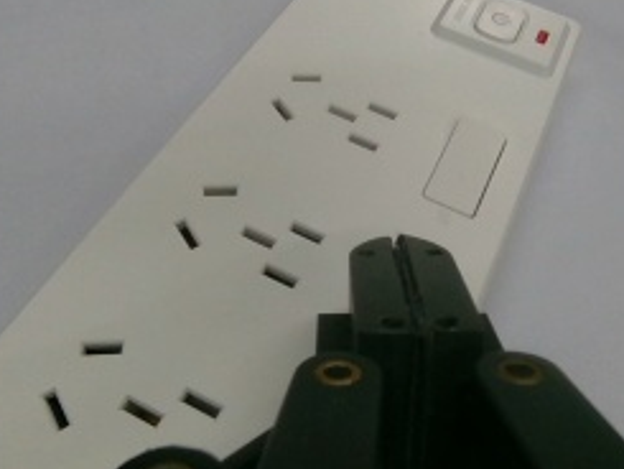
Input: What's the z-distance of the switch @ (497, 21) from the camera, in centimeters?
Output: 16.9 cm
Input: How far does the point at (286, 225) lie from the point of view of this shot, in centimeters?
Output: 13.0 cm
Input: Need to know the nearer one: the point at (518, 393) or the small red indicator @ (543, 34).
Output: the point at (518, 393)
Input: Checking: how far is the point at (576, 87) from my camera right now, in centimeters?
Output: 19.6 cm
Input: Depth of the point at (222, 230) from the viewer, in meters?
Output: 0.128 m
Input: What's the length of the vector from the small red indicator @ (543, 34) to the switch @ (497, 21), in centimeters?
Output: 1.5 cm
